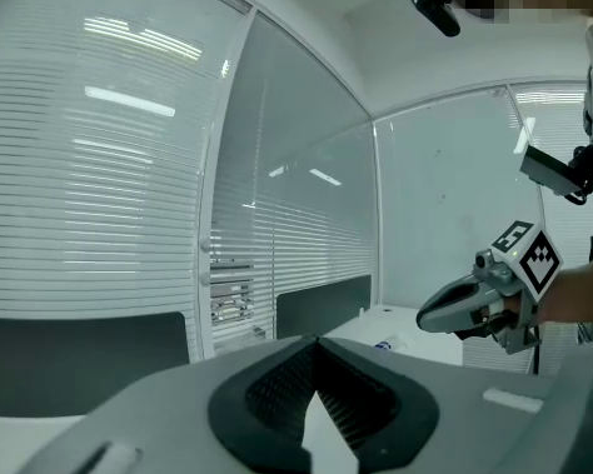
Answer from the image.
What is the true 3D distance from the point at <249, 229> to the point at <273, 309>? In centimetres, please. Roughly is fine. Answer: Somewhere around 30 cm.
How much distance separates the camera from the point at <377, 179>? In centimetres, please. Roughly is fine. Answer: That's 142 cm.
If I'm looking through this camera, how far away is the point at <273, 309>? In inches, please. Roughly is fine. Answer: Somewhere near 26 in.
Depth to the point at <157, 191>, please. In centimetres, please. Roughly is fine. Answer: About 42 cm.
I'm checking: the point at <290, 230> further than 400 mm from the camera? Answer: Yes.
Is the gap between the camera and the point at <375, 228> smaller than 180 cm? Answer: Yes.
